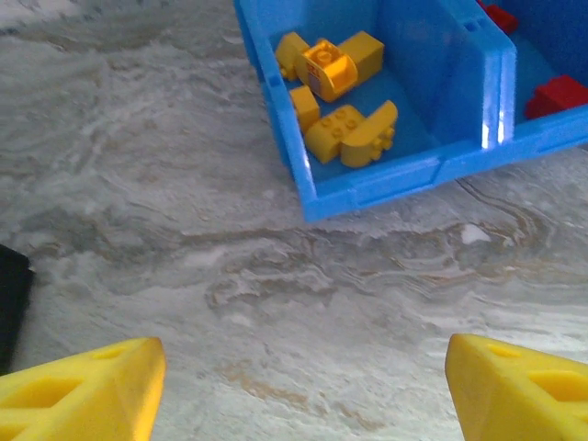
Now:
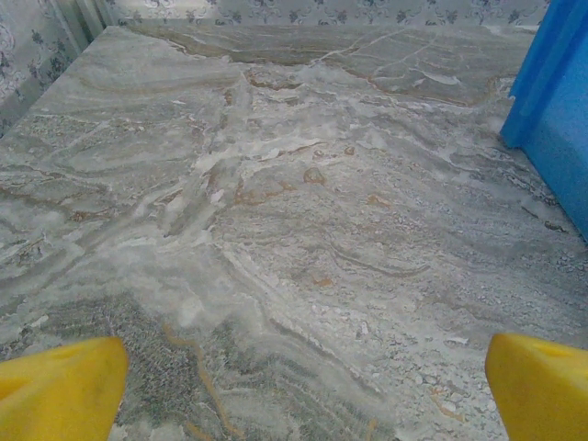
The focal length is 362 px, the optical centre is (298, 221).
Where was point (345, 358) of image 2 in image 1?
[162, 210]
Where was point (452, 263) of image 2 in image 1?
[217, 156]
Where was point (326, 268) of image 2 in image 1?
[155, 173]
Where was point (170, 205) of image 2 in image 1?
[71, 159]
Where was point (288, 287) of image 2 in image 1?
[136, 185]
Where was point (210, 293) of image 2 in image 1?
[98, 197]
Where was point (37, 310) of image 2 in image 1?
[14, 224]
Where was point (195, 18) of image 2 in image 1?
[66, 17]
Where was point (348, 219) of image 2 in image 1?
[167, 145]
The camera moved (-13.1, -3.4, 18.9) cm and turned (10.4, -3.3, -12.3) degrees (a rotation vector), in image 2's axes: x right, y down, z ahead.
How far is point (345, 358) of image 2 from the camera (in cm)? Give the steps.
Same point in image 1: (162, 210)
Lens distortion: small
Corrected for the turn = (162, 210) rotated by (-10.4, 3.3, 12.3) degrees = (183, 249)
Disparity in x = 183 - 345 = -162 px
Pixels from centre = 183 - 298 = -115 px
Depth = (focal length * move right - pixels from centre * move ahead) / disparity = (362 * (-13.1) - (-115) * 18.9) / (-162) = (-4742.2 - (-2173.5)) / (-162) = -2568.7 / (-162) = 15.9 cm
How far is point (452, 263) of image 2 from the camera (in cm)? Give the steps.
Same point in image 1: (217, 156)
Lens distortion: small
Corrected for the turn = (217, 156) rotated by (-10.4, 3.3, 12.3) degrees = (248, 209)
Disparity in x = 248 - 452 = -204 px
Pixels from centre = 248 - 298 = -50 px
Depth = (focal length * move right - pixels from centre * move ahead) / disparity = (362 * (-13.1) - (-50) * 18.9) / (-204) = (-4742.2 - (-945)) / (-204) = -3797.2 / (-204) = 18.6 cm
